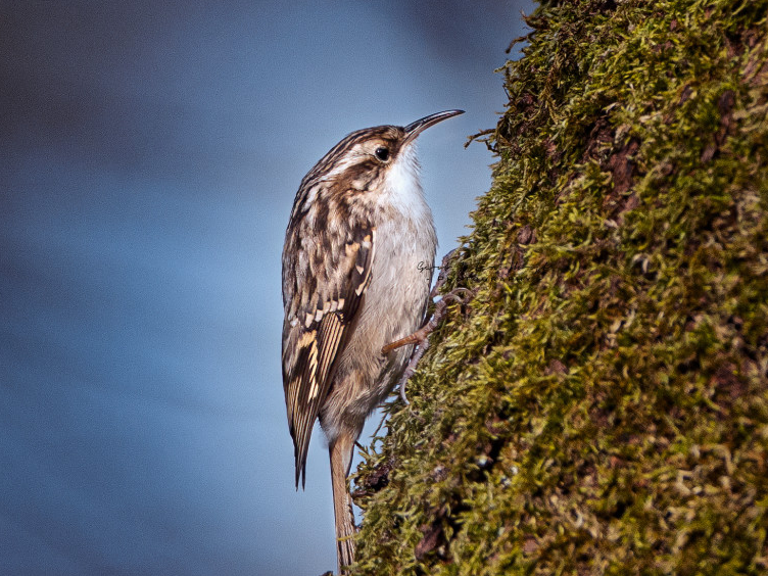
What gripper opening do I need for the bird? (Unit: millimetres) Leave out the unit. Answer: 35
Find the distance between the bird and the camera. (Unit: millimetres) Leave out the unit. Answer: 199
